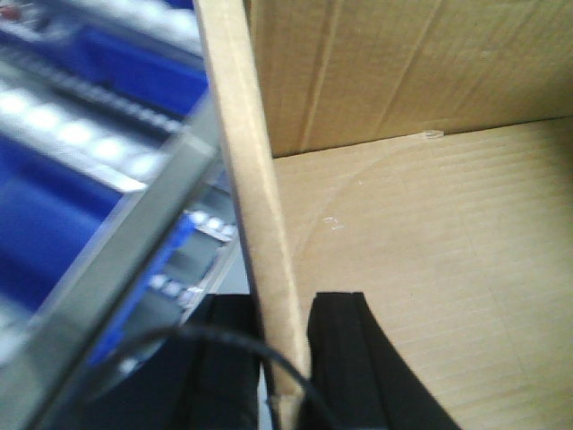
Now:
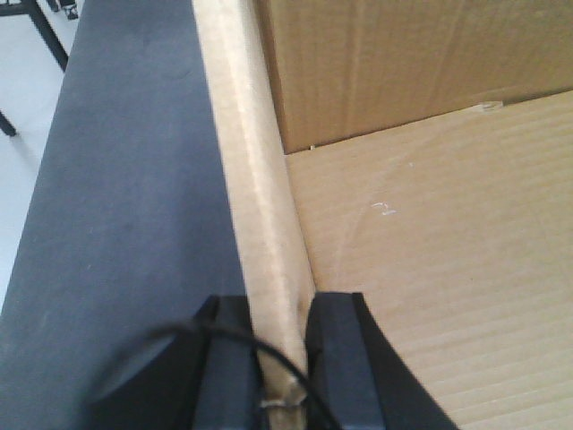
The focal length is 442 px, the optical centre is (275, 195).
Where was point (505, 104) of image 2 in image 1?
[445, 134]
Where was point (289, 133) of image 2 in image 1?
hidden
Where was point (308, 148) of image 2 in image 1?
hidden
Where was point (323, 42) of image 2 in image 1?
[293, 57]
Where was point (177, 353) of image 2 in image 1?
on the gripper
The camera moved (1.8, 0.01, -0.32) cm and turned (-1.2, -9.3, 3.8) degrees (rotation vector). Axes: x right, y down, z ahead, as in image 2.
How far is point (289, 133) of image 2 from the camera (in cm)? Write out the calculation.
In image 1: hidden, so can't triangulate
Depth ≈ 31.1 cm
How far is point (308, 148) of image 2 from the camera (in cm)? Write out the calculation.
In image 1: hidden, so can't triangulate
Depth ≈ 33.5 cm
